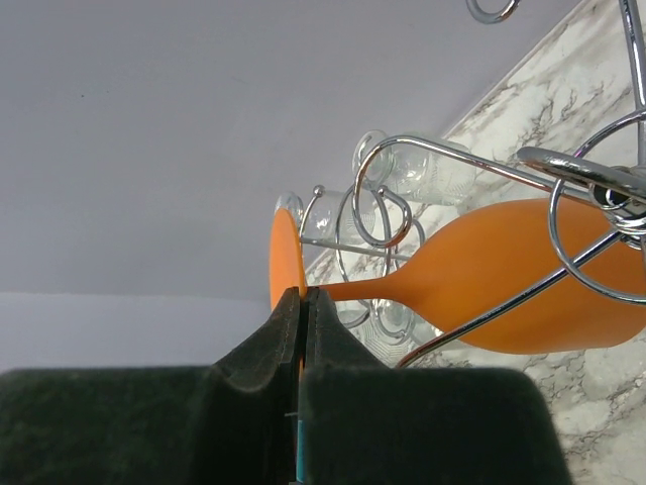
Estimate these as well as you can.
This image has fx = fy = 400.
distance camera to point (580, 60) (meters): 0.453
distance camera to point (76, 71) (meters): 0.456
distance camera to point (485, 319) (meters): 0.163
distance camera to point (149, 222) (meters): 0.725
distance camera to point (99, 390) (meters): 0.032
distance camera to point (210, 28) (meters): 0.438
